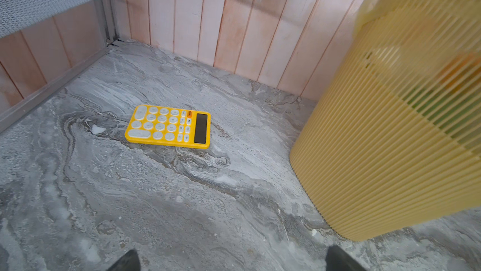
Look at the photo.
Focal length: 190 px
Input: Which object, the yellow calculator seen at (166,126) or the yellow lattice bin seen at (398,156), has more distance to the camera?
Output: The yellow calculator.
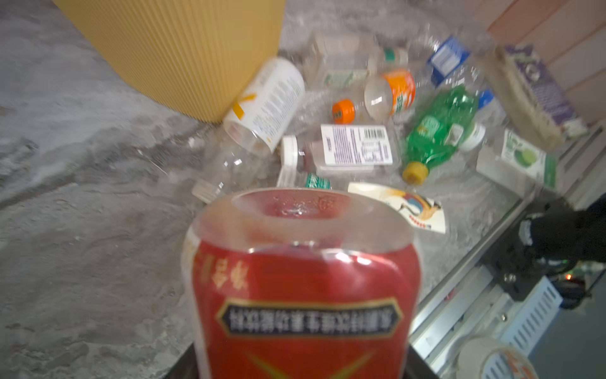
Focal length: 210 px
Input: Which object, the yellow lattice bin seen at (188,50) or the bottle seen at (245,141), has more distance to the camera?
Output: The bottle.
